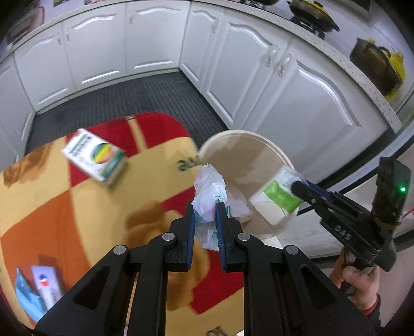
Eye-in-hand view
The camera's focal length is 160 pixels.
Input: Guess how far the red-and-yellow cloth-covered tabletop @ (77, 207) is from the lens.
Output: 16.5 centimetres
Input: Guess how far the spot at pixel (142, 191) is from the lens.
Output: 20.1 centimetres
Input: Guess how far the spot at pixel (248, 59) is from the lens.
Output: 58.8 centimetres
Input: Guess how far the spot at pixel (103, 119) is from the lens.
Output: 85.9 centimetres
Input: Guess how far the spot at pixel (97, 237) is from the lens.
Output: 15.7 centimetres
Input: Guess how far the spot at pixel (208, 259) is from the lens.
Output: 17.7 centimetres
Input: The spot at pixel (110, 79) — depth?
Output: 96.5 centimetres
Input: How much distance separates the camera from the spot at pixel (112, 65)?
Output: 88.2 centimetres
